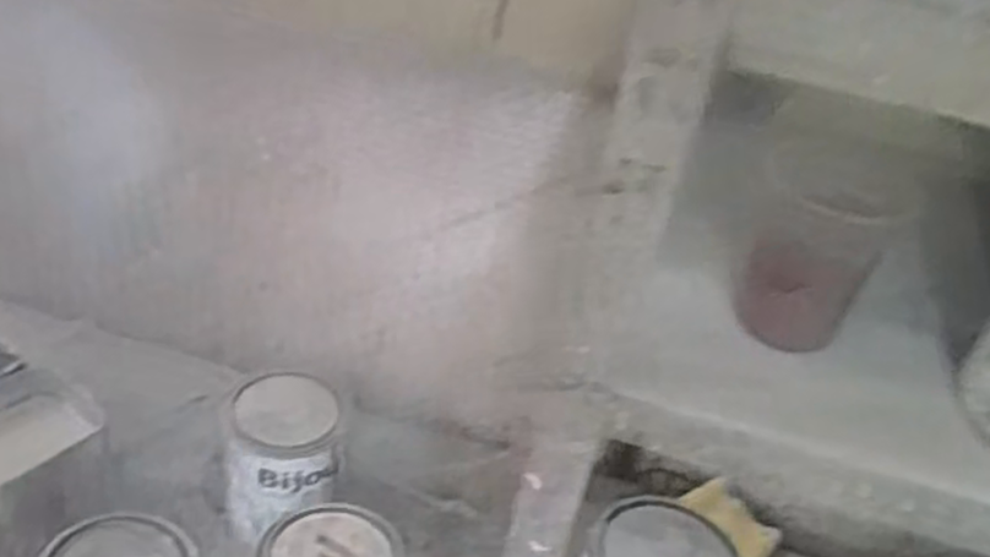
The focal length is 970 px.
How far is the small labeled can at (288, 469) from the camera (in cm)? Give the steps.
Edges: (256, 376), (256, 544)
Actual size ≈ 14.6 cm
Size in the image = 544 − 376 = 168 px
Distance from the camera = focal length × actual size ÷ size in the image = 970 × 14.6 ÷ 168 = 84.3 cm
